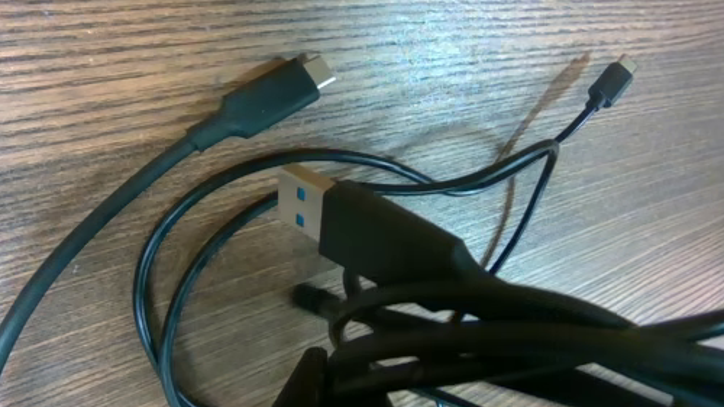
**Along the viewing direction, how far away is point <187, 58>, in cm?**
11.0

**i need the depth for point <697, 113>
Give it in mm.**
259

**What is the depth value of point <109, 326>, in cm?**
12.1

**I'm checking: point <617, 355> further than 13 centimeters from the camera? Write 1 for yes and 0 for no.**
0

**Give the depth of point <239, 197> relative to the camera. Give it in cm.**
12.9

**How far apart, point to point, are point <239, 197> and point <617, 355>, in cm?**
9.7

